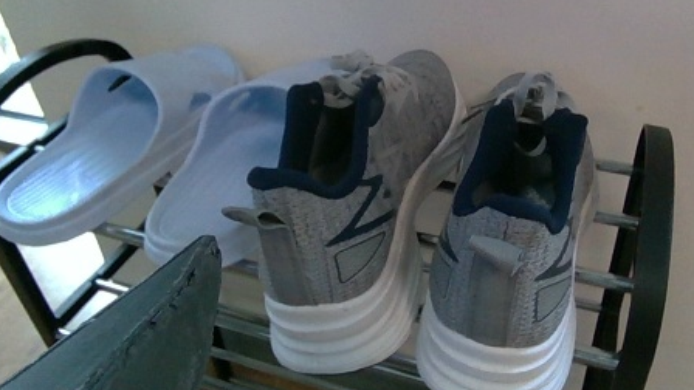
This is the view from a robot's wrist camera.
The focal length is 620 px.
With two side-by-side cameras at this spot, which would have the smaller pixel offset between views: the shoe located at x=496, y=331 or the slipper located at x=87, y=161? the slipper
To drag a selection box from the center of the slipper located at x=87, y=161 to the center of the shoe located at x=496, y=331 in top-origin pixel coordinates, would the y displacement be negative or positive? positive
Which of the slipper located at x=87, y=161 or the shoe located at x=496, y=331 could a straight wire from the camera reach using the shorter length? the shoe
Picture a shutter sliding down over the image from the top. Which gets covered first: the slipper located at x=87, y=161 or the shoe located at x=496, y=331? the slipper
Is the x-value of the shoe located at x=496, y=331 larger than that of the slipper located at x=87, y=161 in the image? yes
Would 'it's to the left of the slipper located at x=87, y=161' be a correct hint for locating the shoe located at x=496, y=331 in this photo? no
